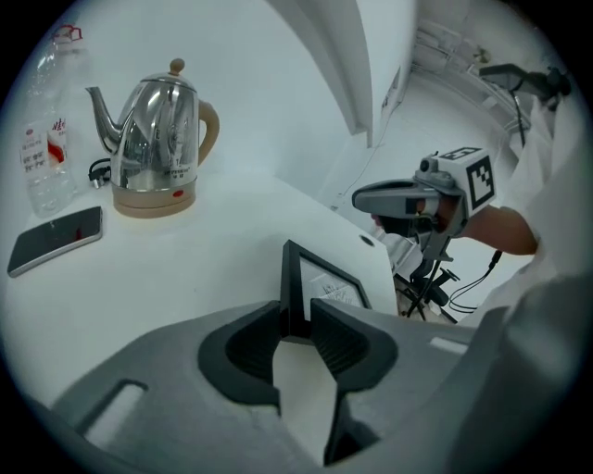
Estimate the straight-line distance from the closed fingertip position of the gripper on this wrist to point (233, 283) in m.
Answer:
0.090

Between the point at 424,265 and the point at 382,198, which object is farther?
the point at 424,265

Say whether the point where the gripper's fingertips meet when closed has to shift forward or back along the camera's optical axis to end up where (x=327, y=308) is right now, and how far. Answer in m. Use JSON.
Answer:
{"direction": "back", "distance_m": 0.027}

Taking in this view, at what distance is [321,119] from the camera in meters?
0.668

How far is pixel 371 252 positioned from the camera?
1.306 feet

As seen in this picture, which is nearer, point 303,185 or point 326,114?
point 326,114

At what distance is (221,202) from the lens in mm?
270

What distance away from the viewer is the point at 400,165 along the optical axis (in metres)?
1.659

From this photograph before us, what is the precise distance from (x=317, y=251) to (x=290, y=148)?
585mm

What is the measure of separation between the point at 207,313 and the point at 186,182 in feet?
0.641

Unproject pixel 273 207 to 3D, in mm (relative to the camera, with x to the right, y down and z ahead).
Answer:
(-62, -68, 354)

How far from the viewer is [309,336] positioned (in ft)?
0.307

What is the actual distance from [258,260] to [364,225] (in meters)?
2.290

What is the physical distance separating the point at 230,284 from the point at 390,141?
8.272ft

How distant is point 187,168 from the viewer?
172 mm

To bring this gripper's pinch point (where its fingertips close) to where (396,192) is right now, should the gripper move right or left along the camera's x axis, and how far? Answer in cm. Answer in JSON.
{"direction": "right", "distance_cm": 10.8}

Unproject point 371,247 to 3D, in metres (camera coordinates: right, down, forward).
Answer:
(0.241, 0.044, 0.427)

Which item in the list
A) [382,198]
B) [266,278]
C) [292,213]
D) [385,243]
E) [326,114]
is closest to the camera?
[382,198]

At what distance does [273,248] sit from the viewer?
22.9 centimetres

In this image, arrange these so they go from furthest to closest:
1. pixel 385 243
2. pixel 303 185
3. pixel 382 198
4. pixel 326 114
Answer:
pixel 385 243, pixel 303 185, pixel 326 114, pixel 382 198

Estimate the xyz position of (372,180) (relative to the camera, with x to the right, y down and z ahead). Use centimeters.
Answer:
(112.3, -79.9, 187.0)

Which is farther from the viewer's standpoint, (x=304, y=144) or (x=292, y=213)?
(x=304, y=144)

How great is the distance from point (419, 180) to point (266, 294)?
262 millimetres

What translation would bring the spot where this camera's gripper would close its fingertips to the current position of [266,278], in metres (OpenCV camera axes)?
(-0.049, 0.004, 0.065)

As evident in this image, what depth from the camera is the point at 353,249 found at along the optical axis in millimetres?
359

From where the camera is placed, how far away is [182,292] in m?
0.110

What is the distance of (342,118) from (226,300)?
4.092ft
